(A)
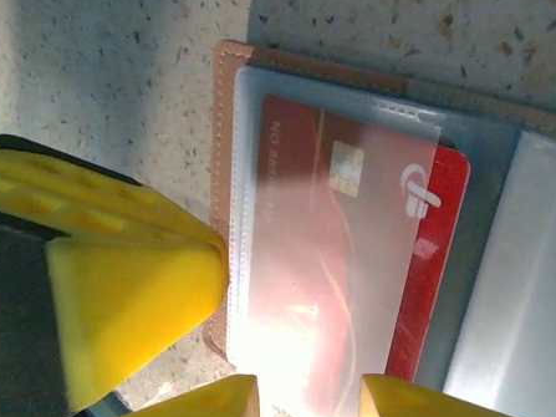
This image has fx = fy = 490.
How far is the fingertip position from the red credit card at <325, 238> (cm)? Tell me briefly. roughly 3.7cm
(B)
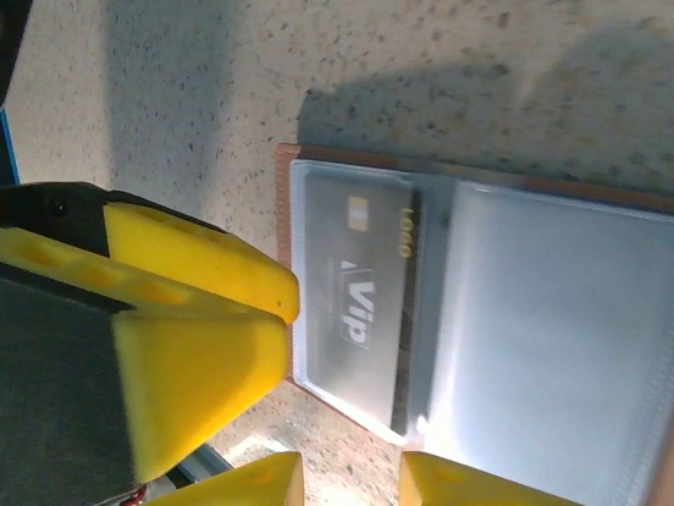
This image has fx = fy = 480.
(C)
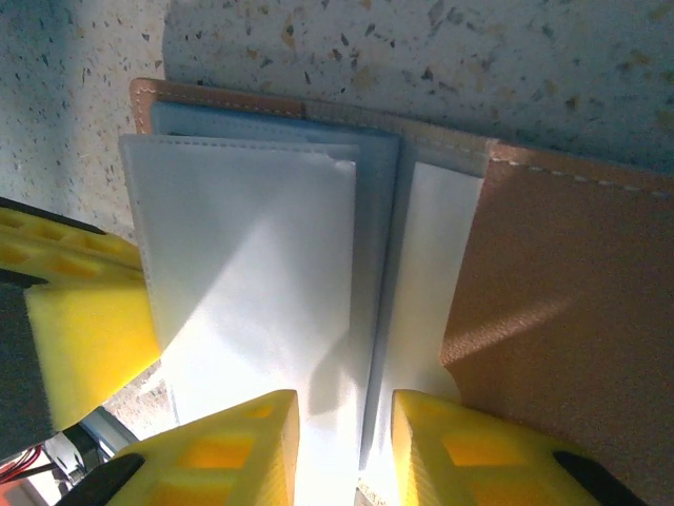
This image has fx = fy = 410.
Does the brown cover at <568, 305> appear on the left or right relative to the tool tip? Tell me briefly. From what I can see, right.
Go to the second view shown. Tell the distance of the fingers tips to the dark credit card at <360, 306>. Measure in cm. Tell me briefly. roughly 7.9cm
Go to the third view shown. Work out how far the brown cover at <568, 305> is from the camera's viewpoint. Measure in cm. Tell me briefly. Around 6.4cm.
